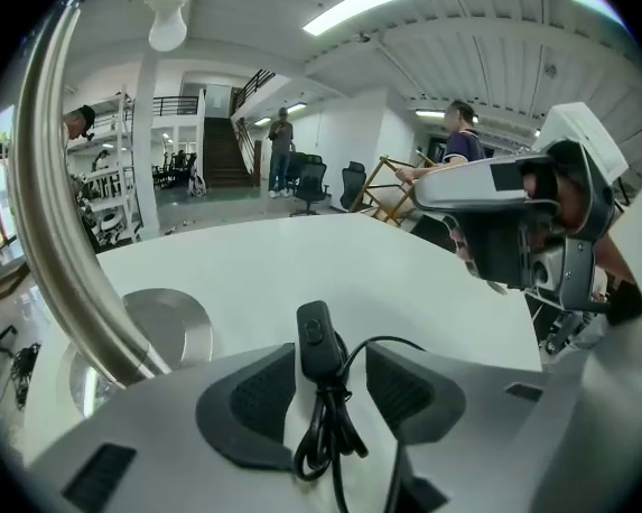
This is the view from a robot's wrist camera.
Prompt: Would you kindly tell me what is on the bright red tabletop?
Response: The tabletop is actually white, and a curved metal stand with a round base rests on it.

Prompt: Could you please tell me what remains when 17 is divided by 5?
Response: When 17 is divided by 5, the remainder is 2.

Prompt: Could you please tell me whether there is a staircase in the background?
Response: Yes, there is.

Prompt: Can you tell how far the black inline switch at (315, 335) is from the camera in m? Number only.
Response: 0.11

Prompt: please estimate depth for pixel (389, 178)
Use m. Number only.
Response: 3.44

Prompt: Please determine how far apart the black inline switch at (315, 335) and pixel (333, 270) are. Use m. Number only.
Response: 0.16

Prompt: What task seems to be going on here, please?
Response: Possibly handling a lamp and its corded switch

